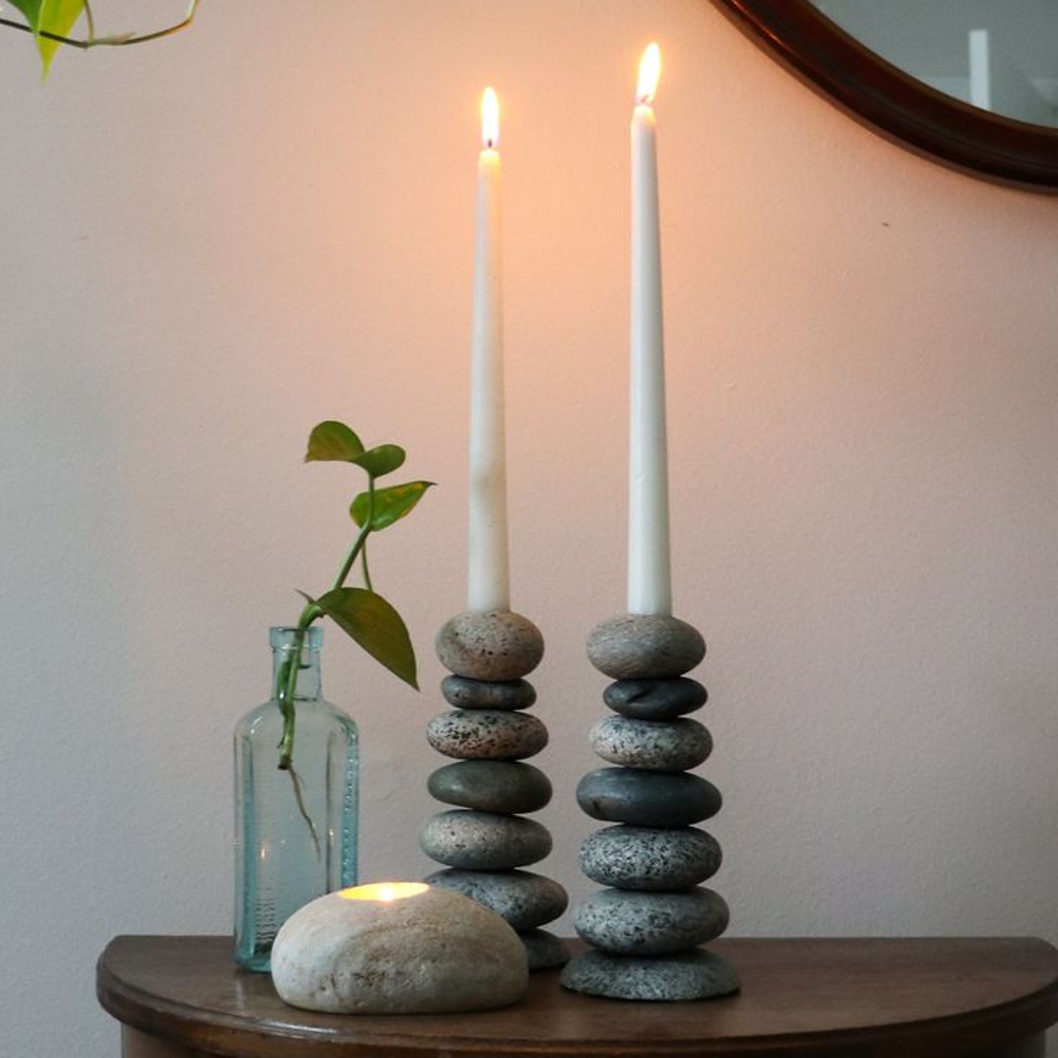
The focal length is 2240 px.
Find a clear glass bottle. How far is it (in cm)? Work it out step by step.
Position in the image: (292, 802)
Edge pixels: (266, 969), (312, 627)
Span in the image = sqrt((312 - 266)^2 + (969 - 627)^2) = 345 px
Real span ≈ 18.3 cm
Distance from the camera = focal length * real span / span in the image = 2240 * 18.3 / 345 = 118.8 cm
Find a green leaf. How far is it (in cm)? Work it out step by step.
Position in the image: (373, 628)
Edge pixels: (334, 590), (417, 683)
Span in the image = sqrt((417 - 334)^2 + (683 - 590)^2) = 125 px
Real span ≈ 6.6 cm
Distance from the camera = focal length * real span / span in the image = 2240 * 6.6 / 125 = 118.3 cm
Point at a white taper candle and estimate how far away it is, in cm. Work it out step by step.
Position in the image: (646, 373)
Edge pixels: (650, 45), (650, 610)
Span in the image = 610 - 45 = 565 px
Real span ≈ 28.9 cm
Distance from the camera = focal length * real span / span in the image = 2240 * 28.9 / 565 = 114.6 cm
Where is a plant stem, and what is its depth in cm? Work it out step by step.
Position in the image: (302, 627)
Edge pixels: (279, 768), (374, 477)
Span in the image = sqrt((374 - 279)^2 + (768 - 477)^2) = 306 px
Real span ≈ 16.2 cm
Distance from the camera = focal length * real span / span in the image = 2240 * 16.2 / 306 = 118.6 cm
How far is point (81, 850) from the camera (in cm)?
133.5
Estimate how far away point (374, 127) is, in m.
1.397
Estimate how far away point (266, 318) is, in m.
1.378
